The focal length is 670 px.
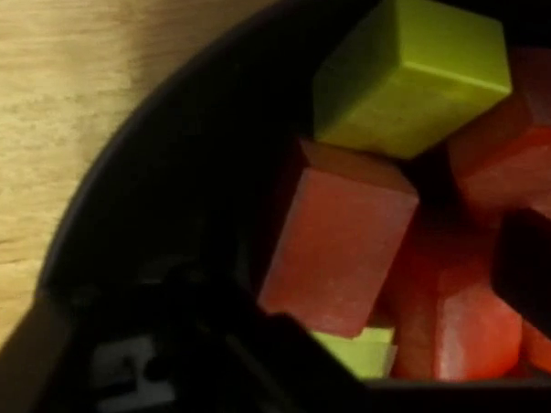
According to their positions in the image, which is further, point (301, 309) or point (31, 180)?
point (31, 180)

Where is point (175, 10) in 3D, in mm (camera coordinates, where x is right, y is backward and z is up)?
(-25, -163, 48)

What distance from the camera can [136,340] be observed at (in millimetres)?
114

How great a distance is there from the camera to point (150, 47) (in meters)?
0.165

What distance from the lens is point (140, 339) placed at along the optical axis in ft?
0.374

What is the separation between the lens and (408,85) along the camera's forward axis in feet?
0.427

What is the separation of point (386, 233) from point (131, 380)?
6.5 centimetres

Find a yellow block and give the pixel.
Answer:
(414,77)

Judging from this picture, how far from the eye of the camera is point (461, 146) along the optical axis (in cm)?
15.0

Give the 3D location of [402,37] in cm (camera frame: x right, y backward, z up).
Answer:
(2.4, -12.6, 3.2)

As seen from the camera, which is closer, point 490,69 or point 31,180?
point 490,69

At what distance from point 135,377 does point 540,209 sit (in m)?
0.098

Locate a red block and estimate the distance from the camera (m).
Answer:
(542, 160), 0.145 m

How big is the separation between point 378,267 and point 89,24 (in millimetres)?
91

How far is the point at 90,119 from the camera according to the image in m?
0.172

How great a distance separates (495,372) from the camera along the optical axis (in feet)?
0.545

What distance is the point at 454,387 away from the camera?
98mm

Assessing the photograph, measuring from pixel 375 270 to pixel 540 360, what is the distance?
51 millimetres

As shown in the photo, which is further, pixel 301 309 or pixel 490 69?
pixel 301 309
